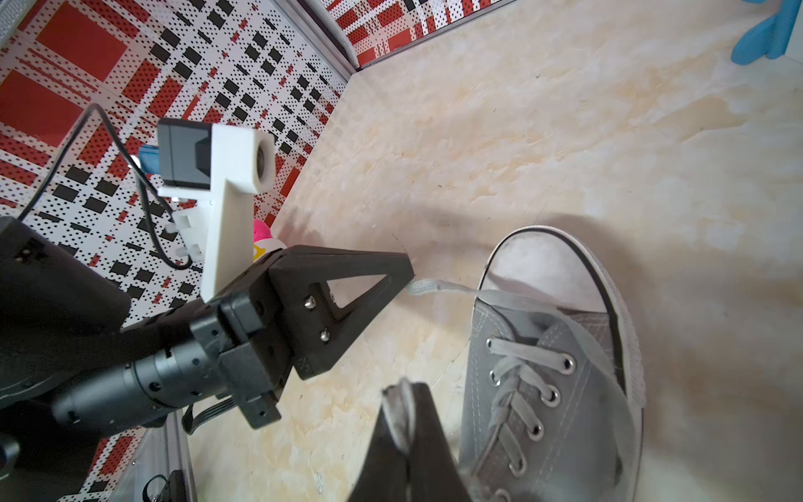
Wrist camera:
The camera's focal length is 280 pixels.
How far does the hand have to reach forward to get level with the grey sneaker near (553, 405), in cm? 2.8 cm
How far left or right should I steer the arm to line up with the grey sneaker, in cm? Right 7.1 cm
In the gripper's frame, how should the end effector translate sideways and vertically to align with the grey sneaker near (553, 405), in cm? Right 7.1 cm, down 3.6 cm
